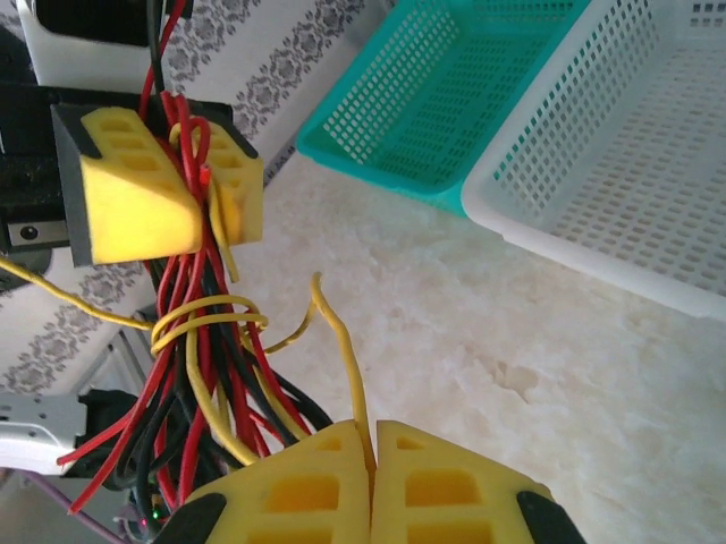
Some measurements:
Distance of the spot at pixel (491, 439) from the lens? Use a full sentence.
Looking through the camera, the spot at pixel (491, 439) is about 38.4cm away.
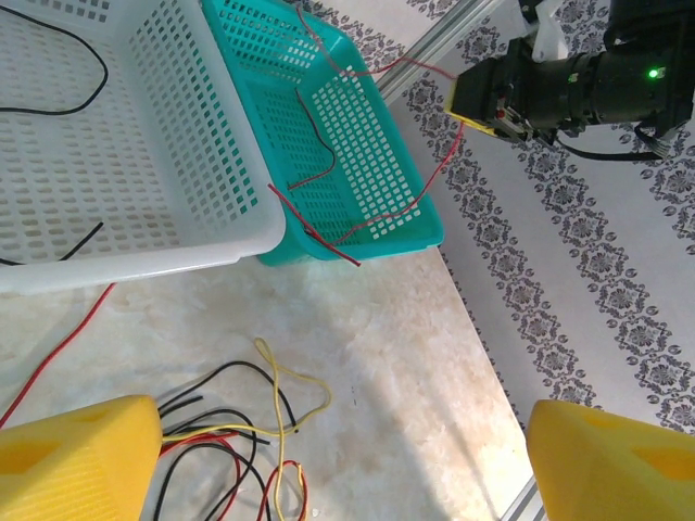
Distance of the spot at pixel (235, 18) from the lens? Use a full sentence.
Looking through the camera, the spot at pixel (235, 18) is about 51.4cm away.
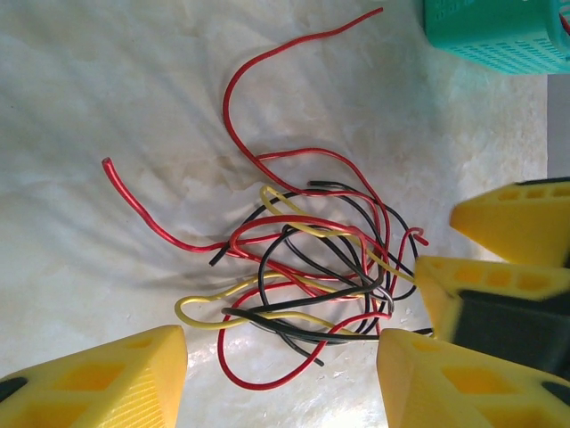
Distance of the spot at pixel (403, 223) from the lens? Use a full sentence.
Looking through the camera, the spot at pixel (403, 223) is about 30.1cm away.
